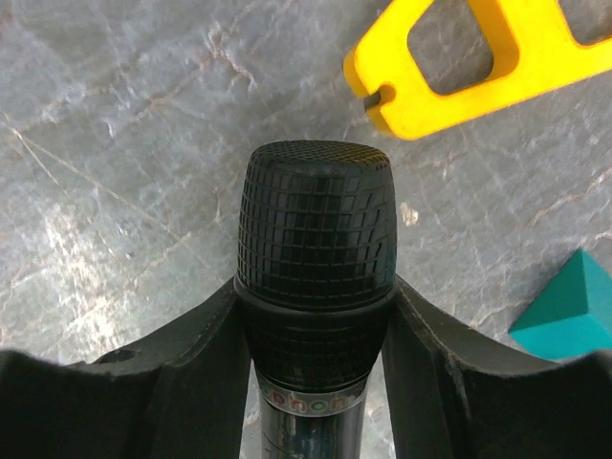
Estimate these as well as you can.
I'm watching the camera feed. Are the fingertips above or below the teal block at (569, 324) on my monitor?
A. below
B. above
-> B
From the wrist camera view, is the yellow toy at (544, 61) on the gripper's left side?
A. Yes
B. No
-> B
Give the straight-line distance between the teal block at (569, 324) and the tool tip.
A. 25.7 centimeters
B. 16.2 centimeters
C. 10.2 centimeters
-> C
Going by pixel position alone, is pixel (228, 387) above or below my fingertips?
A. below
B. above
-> A
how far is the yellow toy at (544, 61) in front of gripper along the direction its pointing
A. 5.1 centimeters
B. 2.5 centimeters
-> A
